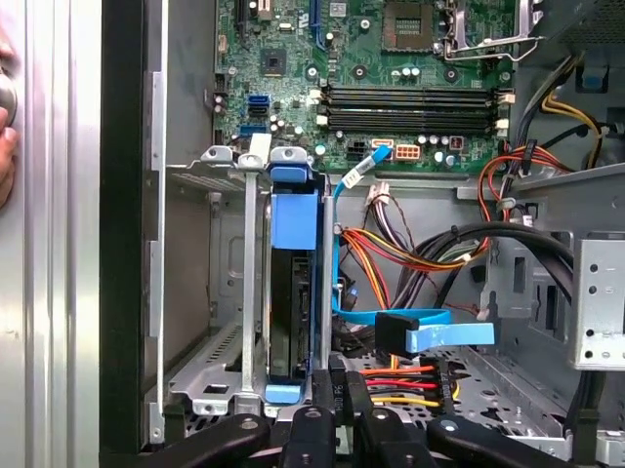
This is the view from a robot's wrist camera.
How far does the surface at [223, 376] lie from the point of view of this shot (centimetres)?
Somewhere near 21.6 centimetres.
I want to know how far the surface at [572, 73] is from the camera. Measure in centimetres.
The camera is 32.2 centimetres from the surface at [572, 73].
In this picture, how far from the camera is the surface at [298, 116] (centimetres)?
32.1 centimetres, roughly.
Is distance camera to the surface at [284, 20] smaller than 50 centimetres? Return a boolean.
true
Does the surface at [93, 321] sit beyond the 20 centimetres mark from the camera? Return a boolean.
true
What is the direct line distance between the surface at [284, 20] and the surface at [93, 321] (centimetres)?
It comes to 31.5 centimetres.
